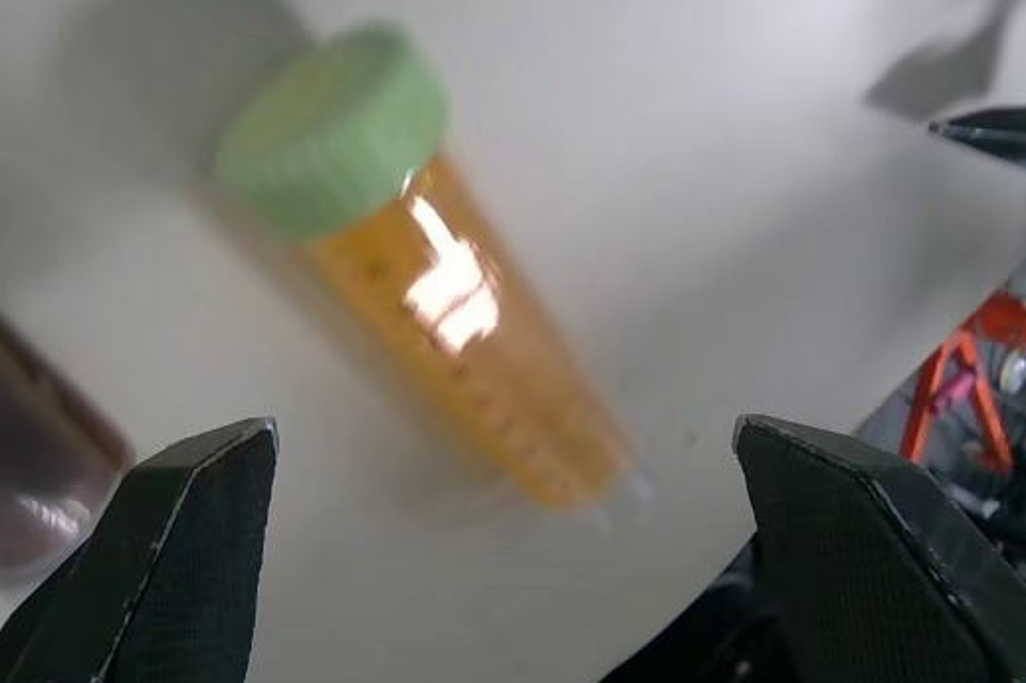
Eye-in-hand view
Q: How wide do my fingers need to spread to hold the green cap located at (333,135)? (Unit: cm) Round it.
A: 3
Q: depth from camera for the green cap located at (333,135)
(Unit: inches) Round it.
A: 4
